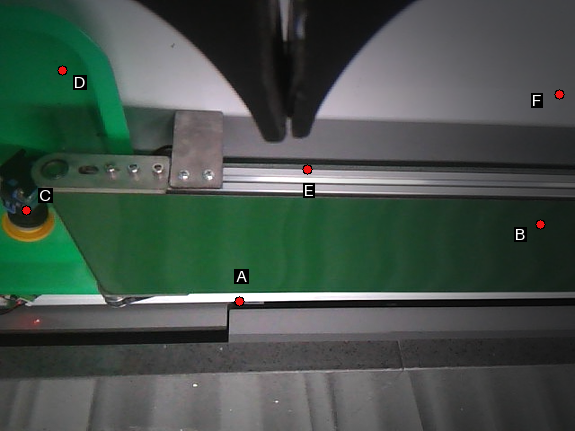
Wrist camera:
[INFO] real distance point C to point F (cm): 40.4
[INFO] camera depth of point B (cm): 34.0
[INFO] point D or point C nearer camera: point D
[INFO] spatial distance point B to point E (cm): 18.6
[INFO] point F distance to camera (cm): 32.7
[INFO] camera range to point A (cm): 60.8
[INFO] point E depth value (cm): 30.6
